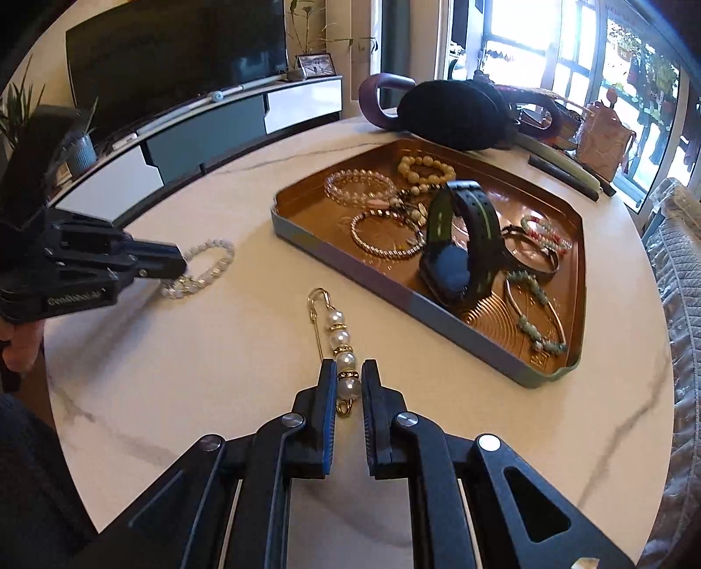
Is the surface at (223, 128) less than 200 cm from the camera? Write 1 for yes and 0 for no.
1

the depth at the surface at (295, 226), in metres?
About 0.177 m

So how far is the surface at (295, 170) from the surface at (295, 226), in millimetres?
About 144 mm

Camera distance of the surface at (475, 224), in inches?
About 4.8 in

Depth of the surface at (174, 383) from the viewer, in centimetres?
About 12.5 cm

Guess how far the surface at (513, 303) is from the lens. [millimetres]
About 156 mm

